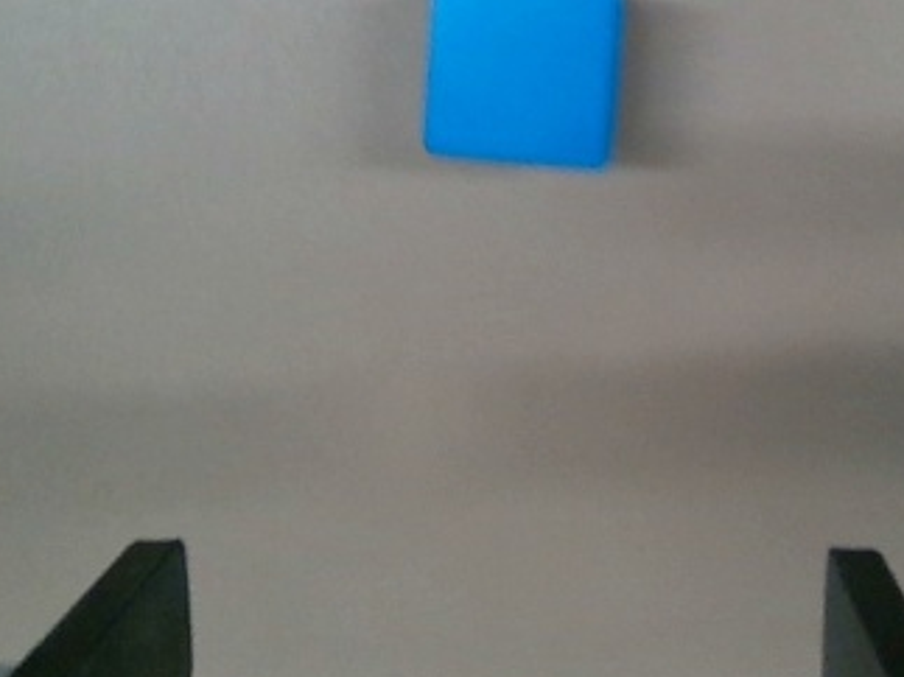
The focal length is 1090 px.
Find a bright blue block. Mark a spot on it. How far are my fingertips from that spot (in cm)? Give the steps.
Where the fingertips would meet: at (517, 574), depth ≈ 16.4 cm
Bright blue block: at (521, 51), depth ≈ 28.0 cm
Forward = object depth − fingertip depth = 28.0 − 16.4 = 11.6 cm
Right of the fingertips ≈ -0.7 cm
Down from the fingertips ≈ -9.3 cm
Distance = √(forward² + right² + down²) = √(11.6² + (-0.7)² + (-9.3)²) = 14.9 cm
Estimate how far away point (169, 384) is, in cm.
35.6
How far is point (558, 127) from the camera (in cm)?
28.3
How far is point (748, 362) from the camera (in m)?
0.347
